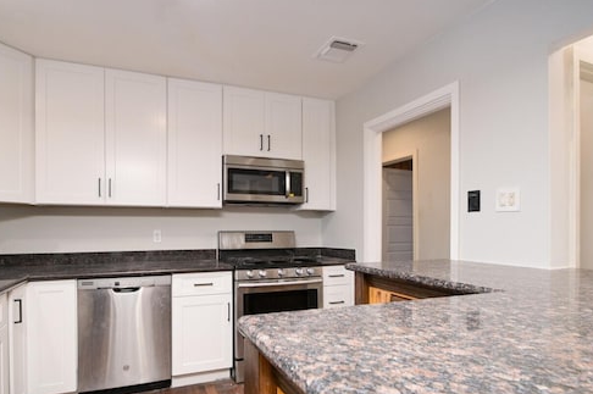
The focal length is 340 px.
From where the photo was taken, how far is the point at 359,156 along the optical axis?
121 inches

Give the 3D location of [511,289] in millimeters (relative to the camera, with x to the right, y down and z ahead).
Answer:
(715, 313, 1145)

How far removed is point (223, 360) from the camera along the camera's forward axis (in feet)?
8.27

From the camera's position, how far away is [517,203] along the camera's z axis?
1754mm

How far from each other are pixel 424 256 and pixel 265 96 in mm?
2506

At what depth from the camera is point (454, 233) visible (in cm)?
206

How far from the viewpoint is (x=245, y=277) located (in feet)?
8.58

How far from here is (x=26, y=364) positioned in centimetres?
202

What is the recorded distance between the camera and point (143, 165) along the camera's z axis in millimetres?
2695

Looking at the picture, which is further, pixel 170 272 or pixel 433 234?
pixel 433 234

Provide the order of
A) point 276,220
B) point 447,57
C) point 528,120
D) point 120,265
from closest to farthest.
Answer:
point 528,120 < point 447,57 < point 120,265 < point 276,220

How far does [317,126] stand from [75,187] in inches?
86.8

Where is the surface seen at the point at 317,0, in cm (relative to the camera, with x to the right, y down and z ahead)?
(11, -107, 191)

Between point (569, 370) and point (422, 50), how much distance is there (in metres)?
2.32

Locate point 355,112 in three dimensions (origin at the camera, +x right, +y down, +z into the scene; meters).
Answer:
(0.53, -0.76, 3.16)

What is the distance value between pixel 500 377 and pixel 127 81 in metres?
3.00

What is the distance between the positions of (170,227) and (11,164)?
1236 mm

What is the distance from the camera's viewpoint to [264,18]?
6.78ft

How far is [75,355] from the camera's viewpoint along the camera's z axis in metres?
2.13

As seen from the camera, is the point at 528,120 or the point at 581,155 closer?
the point at 528,120

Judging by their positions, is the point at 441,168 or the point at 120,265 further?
the point at 441,168

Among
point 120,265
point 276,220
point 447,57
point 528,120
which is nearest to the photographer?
point 528,120

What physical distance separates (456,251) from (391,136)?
2.63 meters
